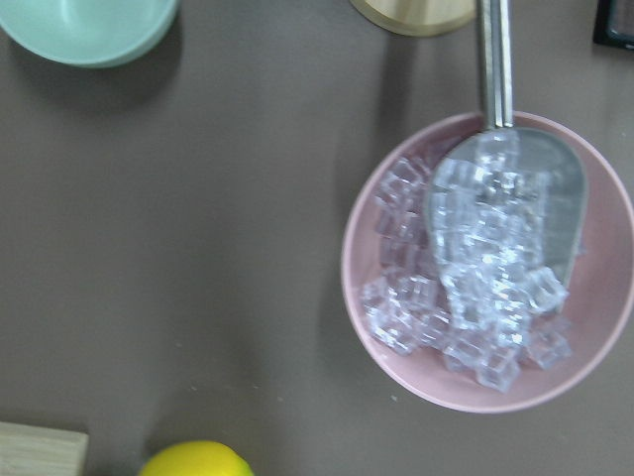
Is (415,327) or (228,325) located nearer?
(415,327)

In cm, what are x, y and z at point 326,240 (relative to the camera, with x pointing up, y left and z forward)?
(-0.3, -0.7, 38.9)

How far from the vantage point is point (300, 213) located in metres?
0.386

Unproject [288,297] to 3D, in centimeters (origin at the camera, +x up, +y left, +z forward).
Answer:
(-5.2, 2.5, 38.9)

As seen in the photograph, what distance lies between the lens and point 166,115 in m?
0.377

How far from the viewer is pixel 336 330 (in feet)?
1.286

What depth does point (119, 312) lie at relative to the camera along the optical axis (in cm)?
38.0

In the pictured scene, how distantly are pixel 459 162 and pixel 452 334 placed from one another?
0.123 m

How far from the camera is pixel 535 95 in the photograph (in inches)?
15.62

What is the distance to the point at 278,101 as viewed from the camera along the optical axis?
1.253 ft

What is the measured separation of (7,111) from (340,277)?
303 millimetres

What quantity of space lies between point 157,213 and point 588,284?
34.2 centimetres

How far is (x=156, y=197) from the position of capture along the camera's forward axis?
1.242 ft

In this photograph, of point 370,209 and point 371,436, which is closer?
point 370,209

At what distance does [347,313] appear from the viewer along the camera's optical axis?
392 millimetres

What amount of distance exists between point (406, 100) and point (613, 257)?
0.649ft

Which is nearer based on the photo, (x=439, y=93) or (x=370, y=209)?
(x=370, y=209)

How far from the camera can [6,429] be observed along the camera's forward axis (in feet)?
1.211

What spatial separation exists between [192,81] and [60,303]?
213 mm

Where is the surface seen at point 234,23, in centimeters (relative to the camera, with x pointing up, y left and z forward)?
(17.6, 6.9, 37.7)

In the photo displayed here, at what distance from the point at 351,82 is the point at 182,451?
326mm
